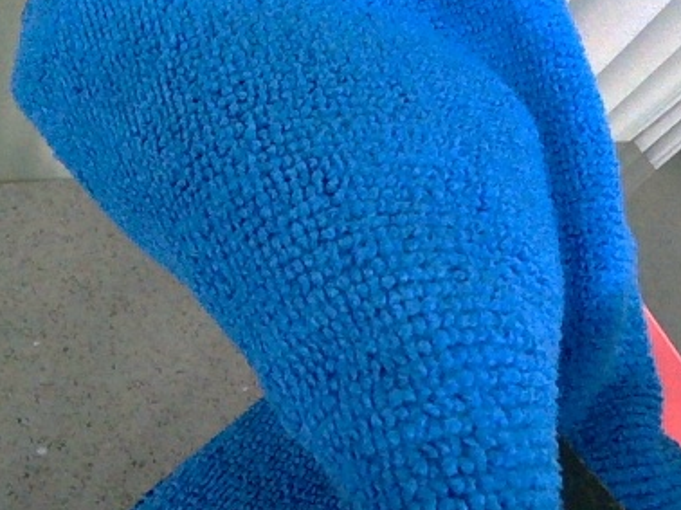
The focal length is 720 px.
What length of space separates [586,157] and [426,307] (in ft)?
0.20

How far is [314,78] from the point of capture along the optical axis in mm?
92

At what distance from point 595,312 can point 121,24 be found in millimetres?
83

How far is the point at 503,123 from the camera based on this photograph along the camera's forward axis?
10.4cm

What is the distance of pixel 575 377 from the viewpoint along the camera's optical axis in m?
0.11

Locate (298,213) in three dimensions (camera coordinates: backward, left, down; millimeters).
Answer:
(-79, 4, -4)

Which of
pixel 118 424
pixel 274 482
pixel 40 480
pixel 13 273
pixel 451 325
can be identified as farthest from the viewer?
pixel 13 273

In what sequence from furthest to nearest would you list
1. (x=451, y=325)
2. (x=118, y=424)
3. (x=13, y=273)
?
(x=13, y=273) > (x=118, y=424) > (x=451, y=325)

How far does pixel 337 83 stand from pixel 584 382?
0.06 meters

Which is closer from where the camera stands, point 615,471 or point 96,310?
point 615,471

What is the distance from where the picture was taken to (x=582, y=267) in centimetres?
11.5

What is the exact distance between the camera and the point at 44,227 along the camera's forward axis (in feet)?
1.59

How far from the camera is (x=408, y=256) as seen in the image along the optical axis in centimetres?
7.4

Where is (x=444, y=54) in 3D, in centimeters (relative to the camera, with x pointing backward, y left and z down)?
(-11.1, -1.6, -3.1)

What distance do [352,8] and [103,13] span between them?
0.119 feet

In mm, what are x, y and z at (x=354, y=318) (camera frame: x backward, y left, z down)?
(-72, -1, 6)

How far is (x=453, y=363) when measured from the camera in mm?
68

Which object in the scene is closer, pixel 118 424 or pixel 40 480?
pixel 40 480

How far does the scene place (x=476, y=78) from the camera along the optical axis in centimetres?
11.1

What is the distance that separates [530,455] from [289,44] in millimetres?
61

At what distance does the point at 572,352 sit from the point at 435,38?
5.5 cm

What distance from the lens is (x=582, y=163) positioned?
119 mm
